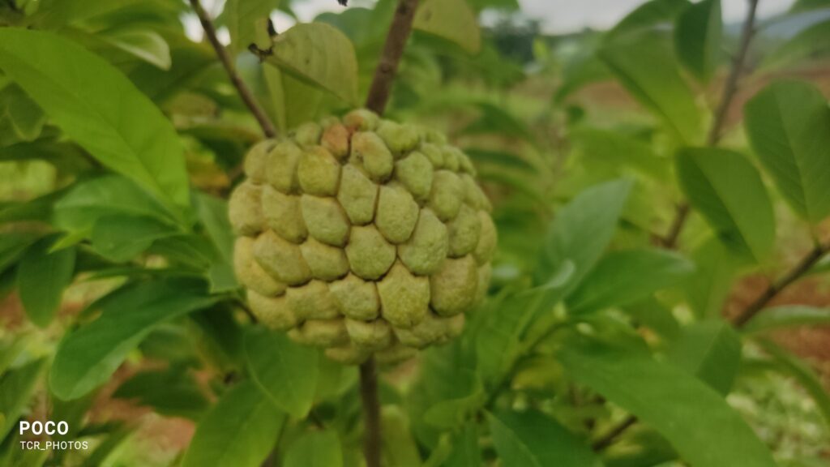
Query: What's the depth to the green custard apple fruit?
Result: 28.2 cm
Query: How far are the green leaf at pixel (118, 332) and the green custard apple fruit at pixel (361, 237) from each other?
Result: 8.5 cm
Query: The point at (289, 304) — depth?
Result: 29.3 cm
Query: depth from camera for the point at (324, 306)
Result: 29.1 cm
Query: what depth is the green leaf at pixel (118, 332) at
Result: 29.1 cm
